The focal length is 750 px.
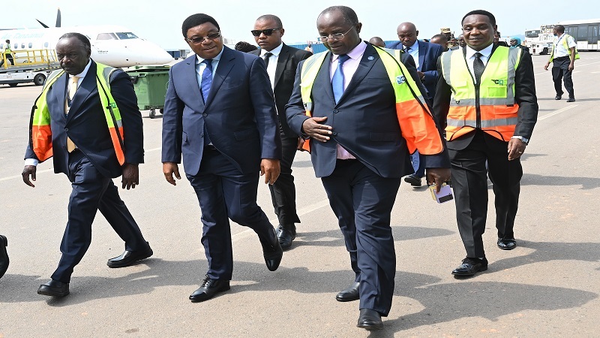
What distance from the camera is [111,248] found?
257 inches

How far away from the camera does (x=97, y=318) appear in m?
4.79

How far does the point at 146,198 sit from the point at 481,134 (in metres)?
4.52

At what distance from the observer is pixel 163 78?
17859mm

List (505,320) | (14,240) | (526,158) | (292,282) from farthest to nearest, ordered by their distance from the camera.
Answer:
(526,158), (14,240), (292,282), (505,320)

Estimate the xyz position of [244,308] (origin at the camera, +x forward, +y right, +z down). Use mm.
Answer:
(4855, -360, 898)

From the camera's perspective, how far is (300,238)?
21.9 feet

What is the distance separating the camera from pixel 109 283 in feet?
18.2

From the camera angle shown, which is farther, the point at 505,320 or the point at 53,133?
the point at 53,133

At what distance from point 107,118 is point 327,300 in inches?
78.1

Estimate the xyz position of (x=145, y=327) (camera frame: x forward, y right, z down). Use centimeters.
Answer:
(459, -94, 96)

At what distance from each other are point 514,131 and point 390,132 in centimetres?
143

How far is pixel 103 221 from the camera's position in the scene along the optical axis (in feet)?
24.9

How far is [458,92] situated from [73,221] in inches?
115

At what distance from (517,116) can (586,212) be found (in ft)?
7.19

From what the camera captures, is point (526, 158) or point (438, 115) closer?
point (438, 115)

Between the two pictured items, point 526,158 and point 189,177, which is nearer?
point 189,177

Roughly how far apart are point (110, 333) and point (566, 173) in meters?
6.56

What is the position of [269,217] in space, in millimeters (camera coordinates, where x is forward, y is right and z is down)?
(7602, -307, 489)

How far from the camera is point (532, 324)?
432 cm

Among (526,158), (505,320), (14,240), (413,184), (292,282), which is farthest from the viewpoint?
(526,158)

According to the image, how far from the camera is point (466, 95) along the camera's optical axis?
5.51 meters

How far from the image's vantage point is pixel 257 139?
5.13 meters
